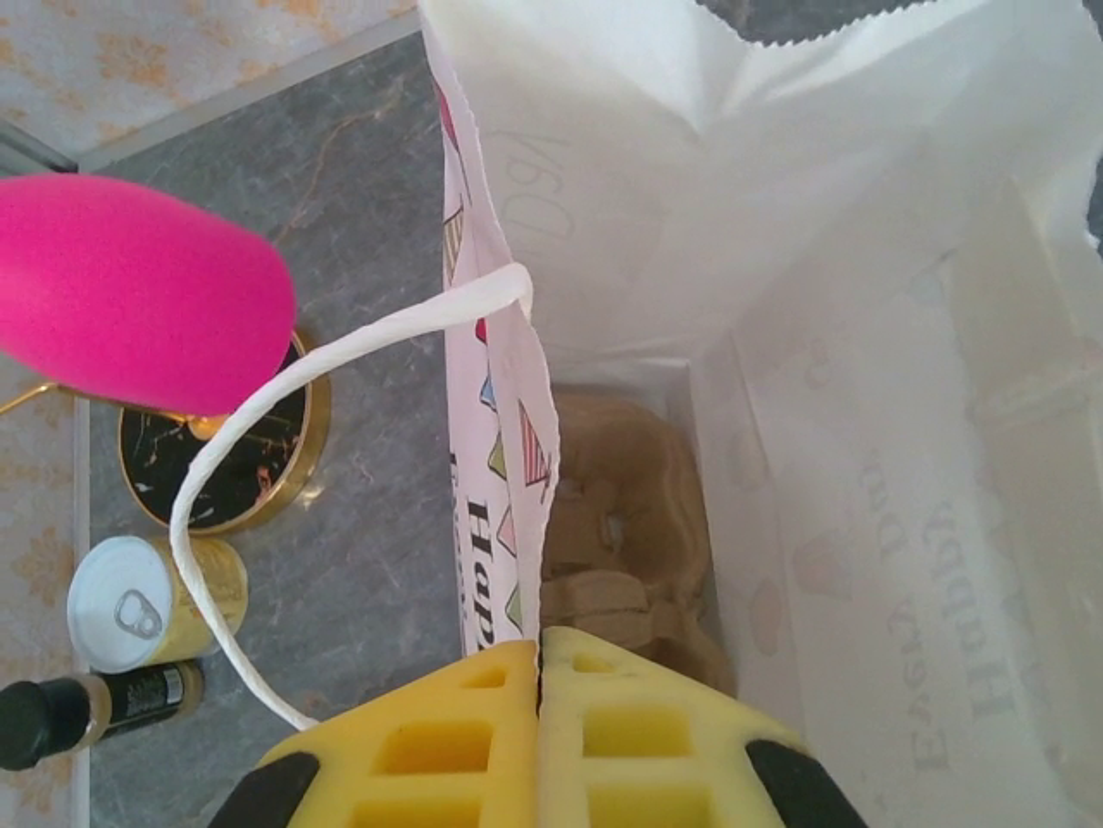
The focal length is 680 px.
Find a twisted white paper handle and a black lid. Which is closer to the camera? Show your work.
Twisted white paper handle: pixel (507, 285), depth ~ 9.3 cm
Black lid: pixel (43, 716), depth ~ 33.1 cm
Comparison: 9.3 < 33.1
Answer: twisted white paper handle
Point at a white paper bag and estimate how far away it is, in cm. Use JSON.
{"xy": [814, 249], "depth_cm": 18.6}
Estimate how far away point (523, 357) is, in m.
0.097
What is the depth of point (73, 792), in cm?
44.7
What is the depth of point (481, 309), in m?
0.096
